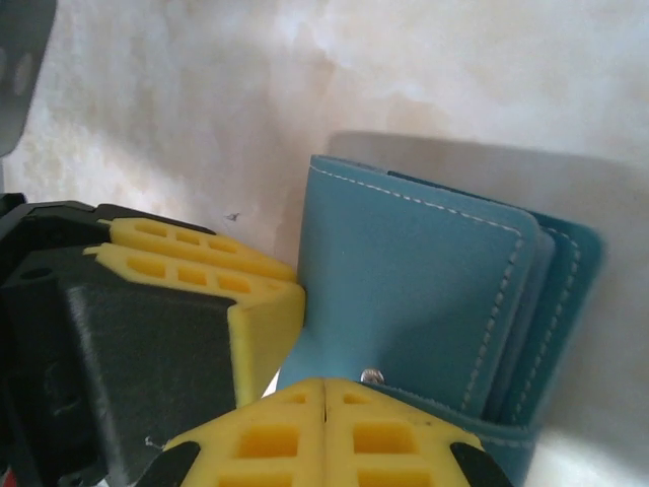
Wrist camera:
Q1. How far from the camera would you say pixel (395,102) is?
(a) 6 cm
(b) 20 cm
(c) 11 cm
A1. (c) 11 cm

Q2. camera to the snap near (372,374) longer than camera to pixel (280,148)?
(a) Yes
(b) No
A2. (b) No

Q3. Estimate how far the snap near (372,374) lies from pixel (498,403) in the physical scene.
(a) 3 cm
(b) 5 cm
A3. (a) 3 cm

